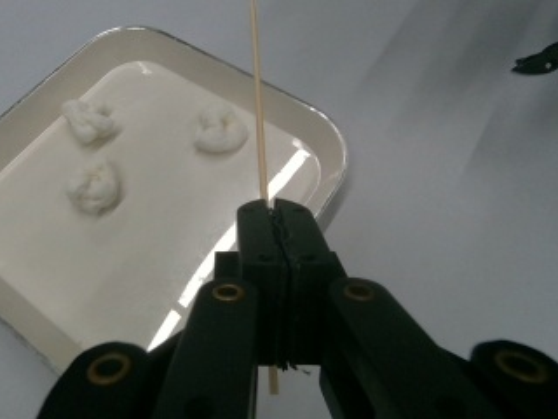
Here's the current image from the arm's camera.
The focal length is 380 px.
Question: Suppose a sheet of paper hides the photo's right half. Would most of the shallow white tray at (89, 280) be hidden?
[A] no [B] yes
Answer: A

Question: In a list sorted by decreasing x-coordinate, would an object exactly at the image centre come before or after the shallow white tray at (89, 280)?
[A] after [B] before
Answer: B

